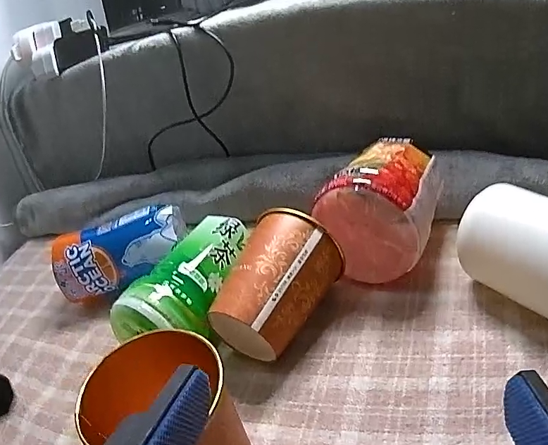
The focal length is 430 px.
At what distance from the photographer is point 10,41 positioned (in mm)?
564

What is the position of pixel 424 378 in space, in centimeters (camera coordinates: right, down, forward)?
(8.6, 9.2, 23.2)

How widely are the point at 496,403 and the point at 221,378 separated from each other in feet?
0.498

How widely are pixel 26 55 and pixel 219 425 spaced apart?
1.714 ft

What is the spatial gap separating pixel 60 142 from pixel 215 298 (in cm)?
40.3

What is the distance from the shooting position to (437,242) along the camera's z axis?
0.335m

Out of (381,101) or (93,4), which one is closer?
(381,101)

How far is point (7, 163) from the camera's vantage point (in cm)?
59.2

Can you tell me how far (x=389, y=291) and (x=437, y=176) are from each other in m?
0.102

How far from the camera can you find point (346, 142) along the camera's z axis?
40.7 cm

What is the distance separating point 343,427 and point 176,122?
1.173 feet

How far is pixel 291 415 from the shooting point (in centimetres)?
23.5

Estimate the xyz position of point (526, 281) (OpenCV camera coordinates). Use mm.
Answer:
(147, 34, 222)

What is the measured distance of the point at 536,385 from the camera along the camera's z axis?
9.0 cm

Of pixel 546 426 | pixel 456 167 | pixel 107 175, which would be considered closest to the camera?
pixel 546 426

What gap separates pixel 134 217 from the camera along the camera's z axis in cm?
36.4

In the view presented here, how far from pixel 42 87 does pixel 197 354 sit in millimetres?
478

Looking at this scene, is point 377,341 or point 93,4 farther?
point 93,4

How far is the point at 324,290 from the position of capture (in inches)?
11.34

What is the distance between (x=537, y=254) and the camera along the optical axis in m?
0.213

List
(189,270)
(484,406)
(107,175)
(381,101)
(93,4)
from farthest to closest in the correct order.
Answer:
1. (93,4)
2. (107,175)
3. (381,101)
4. (189,270)
5. (484,406)

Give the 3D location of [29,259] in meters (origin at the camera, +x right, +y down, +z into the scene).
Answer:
(-0.326, 0.041, 0.507)
